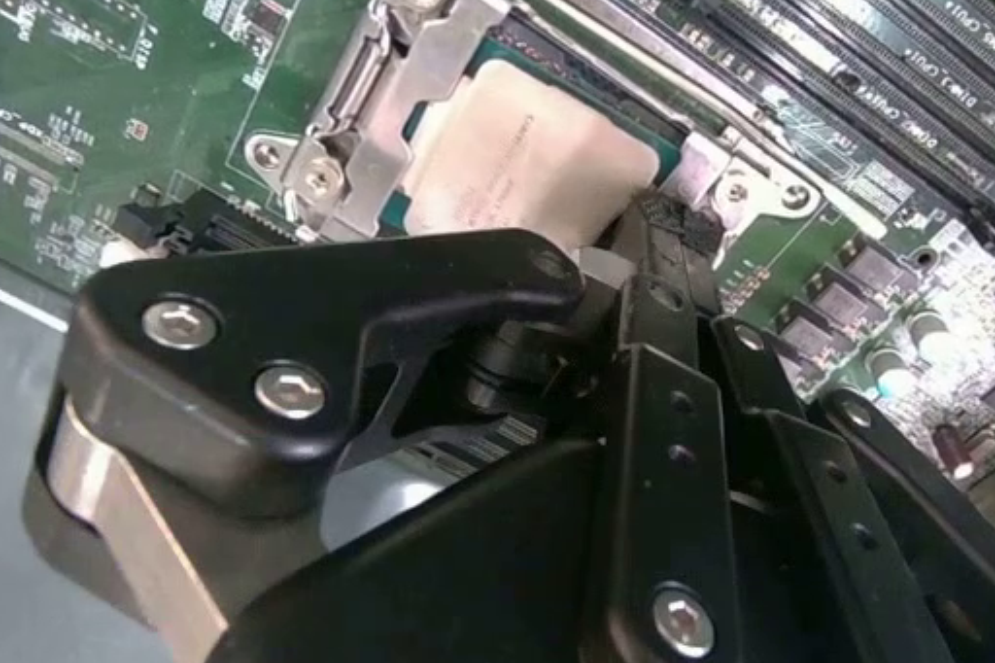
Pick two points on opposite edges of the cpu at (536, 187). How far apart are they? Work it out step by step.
Real size ≈ 4.0 cm
Opposite edges: (420, 127), (606, 224)
Apparent size = √((606 - 420)² + (224 - 127)²) = 210 px
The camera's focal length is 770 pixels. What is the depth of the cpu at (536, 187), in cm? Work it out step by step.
Distance = focal length · real size / apparent size = 770 · 4.0 / 210 = 14.7 cm
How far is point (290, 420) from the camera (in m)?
0.07
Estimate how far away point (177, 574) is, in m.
0.06
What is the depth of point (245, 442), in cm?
6.3
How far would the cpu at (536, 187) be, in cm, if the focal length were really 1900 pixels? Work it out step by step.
Distance = focal length · real size / apparent size = 1900 · 4.0 / 210 = 36.2 cm
